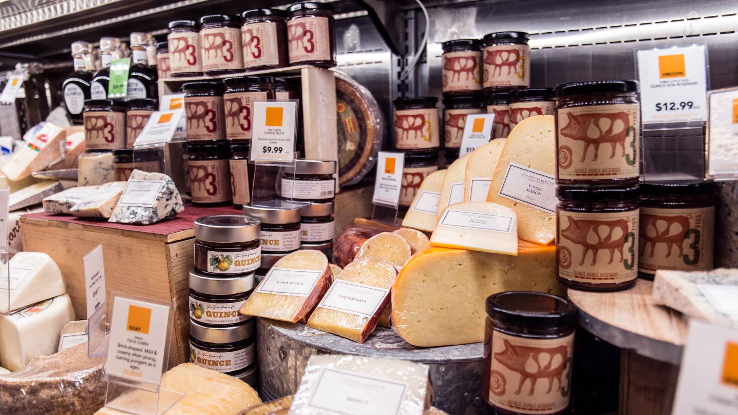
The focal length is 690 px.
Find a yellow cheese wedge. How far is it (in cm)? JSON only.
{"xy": [462, 291], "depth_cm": 67.4}
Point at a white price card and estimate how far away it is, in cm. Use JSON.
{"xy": [673, 83], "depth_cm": 63.1}
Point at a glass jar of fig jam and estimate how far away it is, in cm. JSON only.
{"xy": [598, 133], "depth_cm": 59.3}
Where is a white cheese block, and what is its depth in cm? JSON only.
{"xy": [477, 228], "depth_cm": 67.8}
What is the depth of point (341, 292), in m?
0.741
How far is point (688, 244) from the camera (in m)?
0.614
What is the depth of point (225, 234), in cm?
75.7
